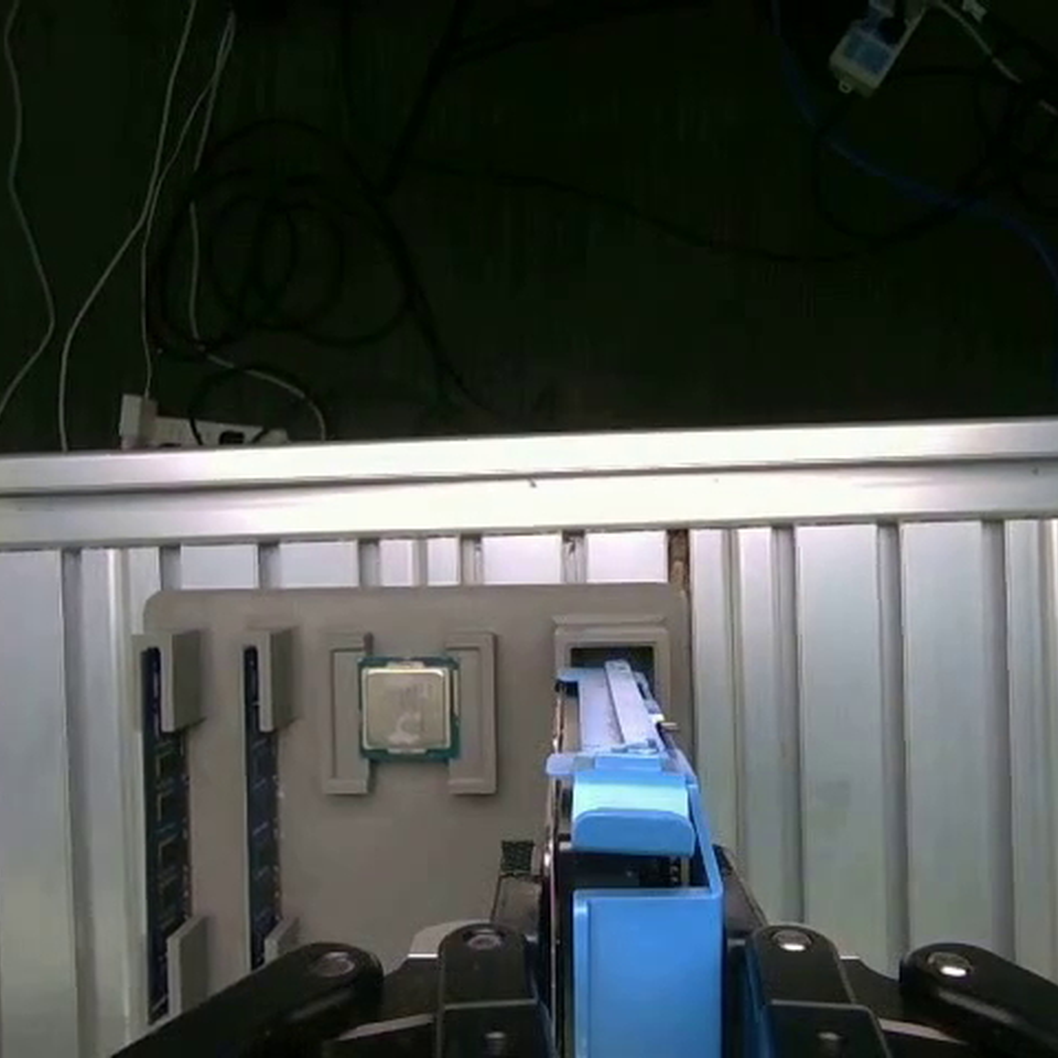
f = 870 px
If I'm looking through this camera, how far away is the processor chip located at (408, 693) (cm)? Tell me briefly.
It's about 32 cm away.
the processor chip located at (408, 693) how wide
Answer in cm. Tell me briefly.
Something like 3 cm.
